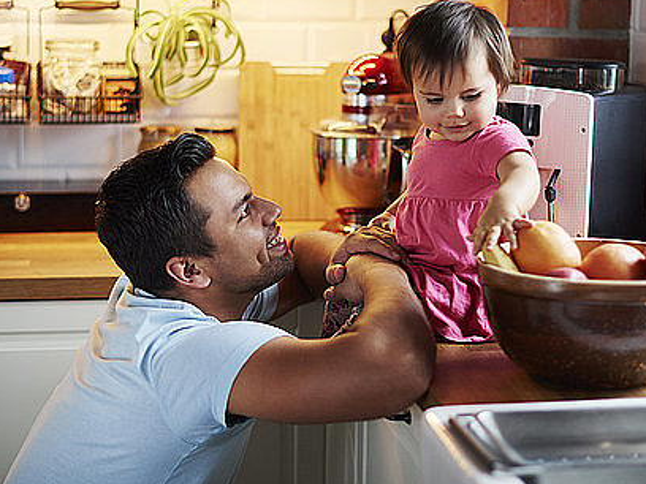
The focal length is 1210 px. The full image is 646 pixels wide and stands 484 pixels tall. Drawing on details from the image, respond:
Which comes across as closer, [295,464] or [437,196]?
[437,196]

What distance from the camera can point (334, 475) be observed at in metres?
2.10

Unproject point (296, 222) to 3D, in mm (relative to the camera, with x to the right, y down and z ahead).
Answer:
(-60, -45, 2784)

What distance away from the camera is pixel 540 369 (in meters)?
1.46

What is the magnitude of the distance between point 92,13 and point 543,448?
1.80m

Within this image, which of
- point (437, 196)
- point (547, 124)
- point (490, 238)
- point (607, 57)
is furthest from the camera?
point (607, 57)

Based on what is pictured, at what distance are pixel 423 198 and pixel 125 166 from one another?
44cm

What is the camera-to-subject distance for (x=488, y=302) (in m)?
1.49

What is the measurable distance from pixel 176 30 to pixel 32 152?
1.47ft

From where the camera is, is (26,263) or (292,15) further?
(292,15)

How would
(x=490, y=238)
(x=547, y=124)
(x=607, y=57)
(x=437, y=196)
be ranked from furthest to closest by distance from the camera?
(x=607, y=57), (x=547, y=124), (x=437, y=196), (x=490, y=238)

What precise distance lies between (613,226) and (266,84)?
95 centimetres

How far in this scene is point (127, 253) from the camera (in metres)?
1.71

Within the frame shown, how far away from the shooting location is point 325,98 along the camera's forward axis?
2783 millimetres

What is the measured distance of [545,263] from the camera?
148cm

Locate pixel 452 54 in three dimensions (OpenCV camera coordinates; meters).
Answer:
(0.18, -0.26, 1.70)

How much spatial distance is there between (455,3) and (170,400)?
2.27ft

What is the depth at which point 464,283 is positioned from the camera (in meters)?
1.75

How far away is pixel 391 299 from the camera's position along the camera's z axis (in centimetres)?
159

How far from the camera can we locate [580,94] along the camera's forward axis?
208 cm

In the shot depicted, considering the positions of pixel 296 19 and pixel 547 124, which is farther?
pixel 296 19

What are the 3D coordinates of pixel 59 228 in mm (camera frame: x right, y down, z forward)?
(-577, -29, 2642)

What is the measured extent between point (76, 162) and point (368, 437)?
123 cm
